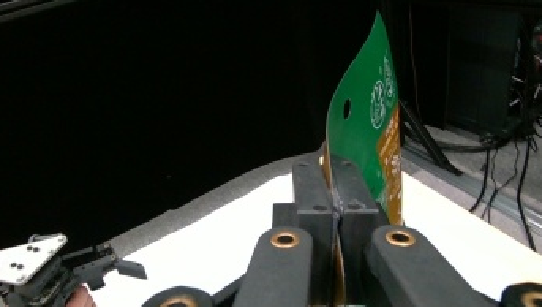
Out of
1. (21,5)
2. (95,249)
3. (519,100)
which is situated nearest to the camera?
(95,249)

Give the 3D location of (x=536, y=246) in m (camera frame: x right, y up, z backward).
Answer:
(0.925, -0.322, -1.125)

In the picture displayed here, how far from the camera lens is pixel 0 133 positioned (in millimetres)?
1105

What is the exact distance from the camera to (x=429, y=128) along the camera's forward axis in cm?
176.7

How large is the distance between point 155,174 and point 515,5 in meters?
1.361

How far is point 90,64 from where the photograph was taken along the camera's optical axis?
1098mm

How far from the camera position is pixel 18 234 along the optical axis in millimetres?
1301

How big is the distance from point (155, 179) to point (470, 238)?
125.2 cm

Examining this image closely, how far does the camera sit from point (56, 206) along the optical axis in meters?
1.326

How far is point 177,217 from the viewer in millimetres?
1689

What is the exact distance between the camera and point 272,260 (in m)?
0.062

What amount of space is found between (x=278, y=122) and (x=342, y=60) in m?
0.382

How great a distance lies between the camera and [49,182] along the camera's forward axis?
1.258 meters

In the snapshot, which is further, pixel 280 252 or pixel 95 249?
pixel 95 249

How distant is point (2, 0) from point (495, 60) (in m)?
1.693

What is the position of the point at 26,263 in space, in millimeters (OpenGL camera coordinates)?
(-246, -111, -359)
